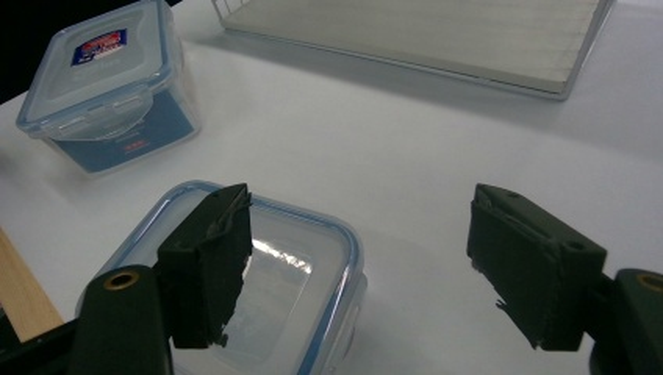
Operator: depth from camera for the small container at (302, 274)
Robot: I'd estimate 5.8 in.
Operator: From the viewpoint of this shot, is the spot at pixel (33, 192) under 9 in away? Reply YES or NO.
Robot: NO.
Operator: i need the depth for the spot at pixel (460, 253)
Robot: 7.6 in, roughly.
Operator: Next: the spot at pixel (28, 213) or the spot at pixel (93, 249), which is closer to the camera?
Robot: The spot at pixel (93, 249), by the look of it.
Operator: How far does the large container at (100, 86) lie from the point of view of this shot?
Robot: I'd estimate 10.4 in.
